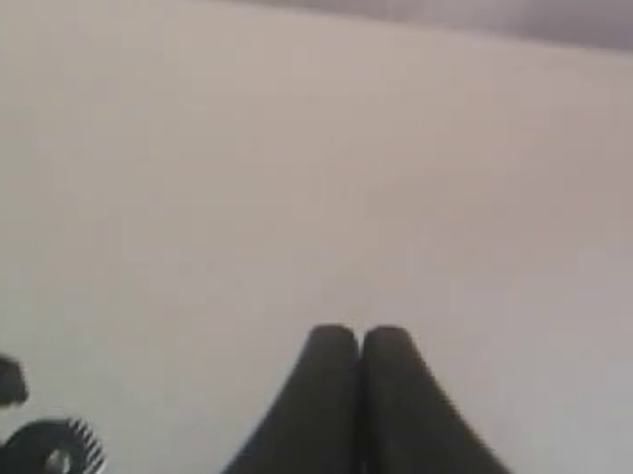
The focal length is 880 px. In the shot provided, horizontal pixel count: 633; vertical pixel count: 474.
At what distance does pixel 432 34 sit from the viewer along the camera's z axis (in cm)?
69.1

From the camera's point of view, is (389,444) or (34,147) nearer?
(389,444)

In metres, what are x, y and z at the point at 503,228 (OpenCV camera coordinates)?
(0.110, -0.005, 0.516)

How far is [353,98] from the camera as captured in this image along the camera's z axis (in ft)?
2.055

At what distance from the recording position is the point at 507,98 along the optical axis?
2.024ft

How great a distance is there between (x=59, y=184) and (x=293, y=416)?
513 mm

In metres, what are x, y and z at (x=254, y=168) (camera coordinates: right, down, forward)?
(-0.041, -0.045, 0.574)

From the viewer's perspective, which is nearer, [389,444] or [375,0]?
[389,444]

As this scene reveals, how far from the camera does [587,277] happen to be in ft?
1.587

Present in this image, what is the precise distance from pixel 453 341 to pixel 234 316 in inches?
4.61

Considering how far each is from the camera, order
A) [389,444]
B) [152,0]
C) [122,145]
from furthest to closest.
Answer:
[152,0], [122,145], [389,444]

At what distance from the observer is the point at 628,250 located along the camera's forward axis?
49.7 cm

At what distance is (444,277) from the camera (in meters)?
0.489

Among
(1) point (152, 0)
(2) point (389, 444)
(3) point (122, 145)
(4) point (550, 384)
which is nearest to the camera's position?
(2) point (389, 444)

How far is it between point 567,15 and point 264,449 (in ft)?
2.175

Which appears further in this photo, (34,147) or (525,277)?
(34,147)

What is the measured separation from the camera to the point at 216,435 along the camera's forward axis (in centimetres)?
42.4

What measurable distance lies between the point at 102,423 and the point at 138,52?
355mm

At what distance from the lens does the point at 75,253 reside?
525 mm

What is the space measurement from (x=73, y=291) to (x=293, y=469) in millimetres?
440

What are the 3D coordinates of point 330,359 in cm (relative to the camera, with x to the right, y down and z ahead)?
(0.2, 1.5, 10.7)

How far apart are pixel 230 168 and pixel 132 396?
182 millimetres

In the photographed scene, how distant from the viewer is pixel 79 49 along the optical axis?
0.708m
